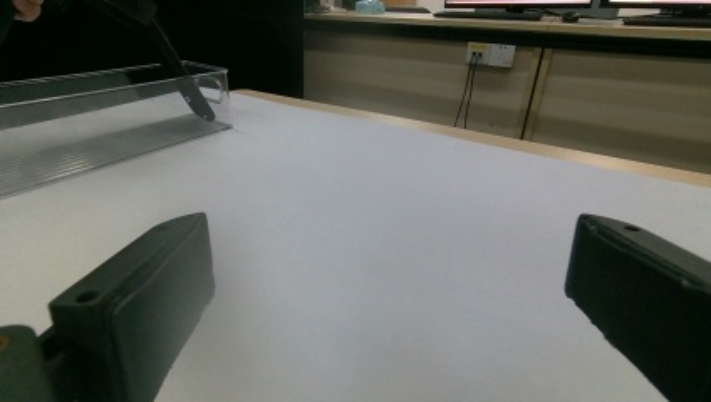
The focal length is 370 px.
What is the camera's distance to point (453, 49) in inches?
56.52

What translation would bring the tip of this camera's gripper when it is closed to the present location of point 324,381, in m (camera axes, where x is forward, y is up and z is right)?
(0.051, -0.075, -0.023)

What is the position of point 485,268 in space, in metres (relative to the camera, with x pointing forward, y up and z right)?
(0.232, -0.044, 0.083)

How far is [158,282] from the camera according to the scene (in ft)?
0.21

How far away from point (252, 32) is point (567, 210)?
1.32 metres

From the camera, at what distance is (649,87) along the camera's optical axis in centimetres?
119.4

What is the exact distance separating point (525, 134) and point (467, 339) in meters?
1.45

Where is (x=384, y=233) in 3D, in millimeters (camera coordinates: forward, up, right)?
(266, -24, 22)

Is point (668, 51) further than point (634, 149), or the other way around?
point (634, 149)

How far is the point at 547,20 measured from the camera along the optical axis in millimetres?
1341

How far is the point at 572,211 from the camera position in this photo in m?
0.29

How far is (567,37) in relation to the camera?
1.24 m

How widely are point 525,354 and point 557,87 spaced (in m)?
1.42

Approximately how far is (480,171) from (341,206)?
0.497 ft

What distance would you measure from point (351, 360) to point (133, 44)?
3.769 feet

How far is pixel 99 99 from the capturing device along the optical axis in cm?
33.5

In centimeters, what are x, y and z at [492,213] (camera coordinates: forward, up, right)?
(29.1, -1.1, 10.9)

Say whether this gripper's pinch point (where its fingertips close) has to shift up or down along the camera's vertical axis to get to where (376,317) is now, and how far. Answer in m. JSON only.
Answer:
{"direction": "down", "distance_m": 0.057}

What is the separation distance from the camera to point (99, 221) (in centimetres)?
27.5

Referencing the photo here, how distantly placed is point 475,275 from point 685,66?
54.88 inches

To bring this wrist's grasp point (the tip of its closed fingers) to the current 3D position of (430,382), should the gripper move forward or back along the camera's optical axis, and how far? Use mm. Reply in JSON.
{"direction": "forward", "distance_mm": 51}

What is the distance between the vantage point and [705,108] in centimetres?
114.9

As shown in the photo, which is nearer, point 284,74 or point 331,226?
point 331,226

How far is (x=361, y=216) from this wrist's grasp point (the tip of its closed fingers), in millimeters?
175

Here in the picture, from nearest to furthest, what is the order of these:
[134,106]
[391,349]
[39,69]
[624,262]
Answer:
[624,262] < [391,349] < [134,106] < [39,69]

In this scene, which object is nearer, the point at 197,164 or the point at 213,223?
the point at 213,223

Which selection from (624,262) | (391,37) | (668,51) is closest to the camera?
(624,262)
